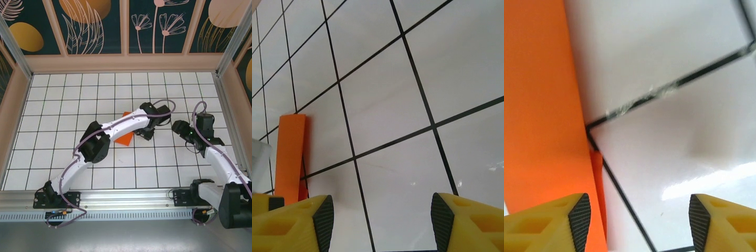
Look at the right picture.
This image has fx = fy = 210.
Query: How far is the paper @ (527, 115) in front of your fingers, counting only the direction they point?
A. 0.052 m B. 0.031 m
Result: A. 0.052 m
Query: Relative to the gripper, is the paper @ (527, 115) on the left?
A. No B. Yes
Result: B. Yes
